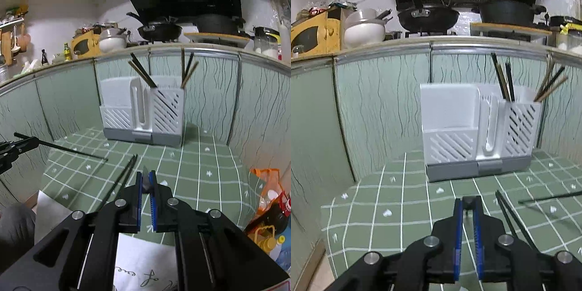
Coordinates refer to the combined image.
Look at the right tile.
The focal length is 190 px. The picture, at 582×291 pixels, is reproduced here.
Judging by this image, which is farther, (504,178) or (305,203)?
(305,203)

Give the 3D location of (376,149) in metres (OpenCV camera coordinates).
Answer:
(-0.281, 0.015, 0.865)

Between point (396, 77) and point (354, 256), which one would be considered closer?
point (354, 256)

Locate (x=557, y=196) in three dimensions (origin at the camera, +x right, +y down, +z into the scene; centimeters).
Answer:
(23.5, 9.8, 30.7)

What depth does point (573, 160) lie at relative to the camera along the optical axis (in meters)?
0.716

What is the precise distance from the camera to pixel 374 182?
1.253ft

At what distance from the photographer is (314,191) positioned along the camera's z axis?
0.652m

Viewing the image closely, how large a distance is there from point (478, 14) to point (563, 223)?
1.254 m

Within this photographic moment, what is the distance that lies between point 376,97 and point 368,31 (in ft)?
0.962

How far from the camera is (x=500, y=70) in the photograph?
281 millimetres

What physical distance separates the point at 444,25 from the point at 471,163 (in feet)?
2.638

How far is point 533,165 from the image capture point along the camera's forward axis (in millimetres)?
427

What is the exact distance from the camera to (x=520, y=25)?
72.8 centimetres

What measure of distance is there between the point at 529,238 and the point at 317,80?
0.861 metres

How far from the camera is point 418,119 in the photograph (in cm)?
77.4

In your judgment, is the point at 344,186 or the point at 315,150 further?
the point at 344,186

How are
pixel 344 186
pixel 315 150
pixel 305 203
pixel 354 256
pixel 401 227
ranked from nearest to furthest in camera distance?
pixel 354 256 < pixel 401 227 < pixel 305 203 < pixel 315 150 < pixel 344 186

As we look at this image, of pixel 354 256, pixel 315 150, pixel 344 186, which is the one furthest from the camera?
pixel 344 186

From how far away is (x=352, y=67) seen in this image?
2.334 ft

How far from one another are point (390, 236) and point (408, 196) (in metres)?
0.095

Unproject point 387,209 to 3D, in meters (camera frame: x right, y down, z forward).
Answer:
(-0.089, 0.110, 0.316)

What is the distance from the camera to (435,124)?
0.360 metres

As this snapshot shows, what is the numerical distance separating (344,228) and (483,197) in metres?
0.252
